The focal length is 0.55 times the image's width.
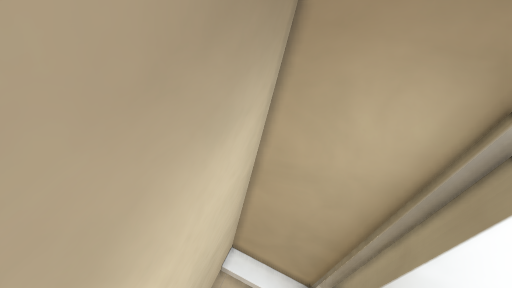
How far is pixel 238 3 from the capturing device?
393 mm

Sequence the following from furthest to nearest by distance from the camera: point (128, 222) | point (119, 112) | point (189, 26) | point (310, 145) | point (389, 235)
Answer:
point (389, 235) > point (310, 145) > point (128, 222) > point (189, 26) > point (119, 112)

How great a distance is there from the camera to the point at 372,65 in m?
0.73

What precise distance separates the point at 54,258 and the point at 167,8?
246 millimetres

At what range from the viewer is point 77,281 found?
31.3 cm

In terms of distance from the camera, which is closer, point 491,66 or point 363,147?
point 491,66

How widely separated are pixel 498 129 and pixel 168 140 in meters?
0.76

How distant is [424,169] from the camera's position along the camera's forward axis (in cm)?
87.9

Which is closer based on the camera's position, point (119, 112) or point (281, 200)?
point (119, 112)

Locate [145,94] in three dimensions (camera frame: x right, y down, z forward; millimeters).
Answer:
(-108, -48, 283)

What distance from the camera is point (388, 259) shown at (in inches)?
42.94

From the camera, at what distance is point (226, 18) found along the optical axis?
378 millimetres

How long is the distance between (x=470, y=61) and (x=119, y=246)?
769 millimetres

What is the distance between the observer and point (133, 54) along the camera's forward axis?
0.795ft

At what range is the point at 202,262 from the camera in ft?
3.47

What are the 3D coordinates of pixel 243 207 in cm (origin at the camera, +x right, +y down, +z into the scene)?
(-6.5, 33.0, 150.2)

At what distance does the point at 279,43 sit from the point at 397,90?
330 mm

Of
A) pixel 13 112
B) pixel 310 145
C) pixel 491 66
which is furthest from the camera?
pixel 310 145

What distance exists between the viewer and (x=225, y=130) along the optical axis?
599 mm

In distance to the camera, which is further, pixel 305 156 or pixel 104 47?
pixel 305 156

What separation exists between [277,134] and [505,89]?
0.63 meters

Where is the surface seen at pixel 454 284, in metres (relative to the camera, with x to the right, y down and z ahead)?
(0.592, 0.419, 0.863)

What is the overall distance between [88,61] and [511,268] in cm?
98.9
